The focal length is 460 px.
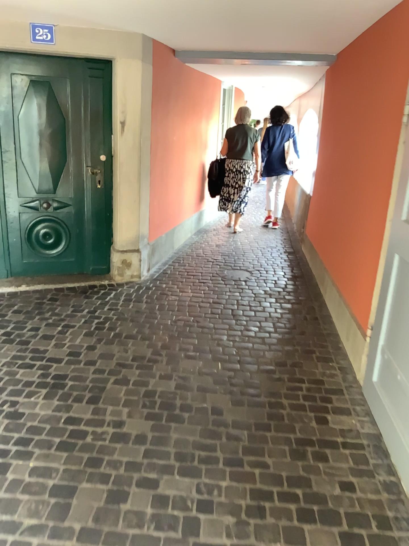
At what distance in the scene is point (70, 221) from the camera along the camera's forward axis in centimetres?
406

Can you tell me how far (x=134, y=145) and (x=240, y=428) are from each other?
2638 millimetres

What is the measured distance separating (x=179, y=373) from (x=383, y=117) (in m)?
1.93

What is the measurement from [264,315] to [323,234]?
1088mm

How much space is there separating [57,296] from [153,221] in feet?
3.81

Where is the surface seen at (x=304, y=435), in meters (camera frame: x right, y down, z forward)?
(0.50, 0.83, 2.25)

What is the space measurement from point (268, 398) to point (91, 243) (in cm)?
235

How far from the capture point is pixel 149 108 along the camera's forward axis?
393 centimetres

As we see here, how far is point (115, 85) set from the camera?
3775 mm

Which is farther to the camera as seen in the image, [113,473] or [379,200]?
[379,200]

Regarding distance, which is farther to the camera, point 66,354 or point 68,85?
point 68,85

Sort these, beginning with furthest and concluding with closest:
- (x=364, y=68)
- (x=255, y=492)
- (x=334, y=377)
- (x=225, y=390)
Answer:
1. (x=364, y=68)
2. (x=334, y=377)
3. (x=225, y=390)
4. (x=255, y=492)

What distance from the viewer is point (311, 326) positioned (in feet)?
11.3

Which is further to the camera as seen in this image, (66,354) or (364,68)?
(364,68)

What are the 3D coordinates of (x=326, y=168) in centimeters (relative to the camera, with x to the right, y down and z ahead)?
(114, -92, 424)

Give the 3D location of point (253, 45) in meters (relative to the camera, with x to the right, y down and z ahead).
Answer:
(0.41, -1.82, 3.73)

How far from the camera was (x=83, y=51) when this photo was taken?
3508 millimetres

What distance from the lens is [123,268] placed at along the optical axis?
4.14m

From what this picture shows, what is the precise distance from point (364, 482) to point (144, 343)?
5.33ft

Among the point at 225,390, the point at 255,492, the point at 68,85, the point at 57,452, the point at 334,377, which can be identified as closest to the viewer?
the point at 255,492

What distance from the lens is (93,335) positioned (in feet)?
10.4

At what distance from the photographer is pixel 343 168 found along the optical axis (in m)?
3.64

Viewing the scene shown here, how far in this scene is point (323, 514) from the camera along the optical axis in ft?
5.95
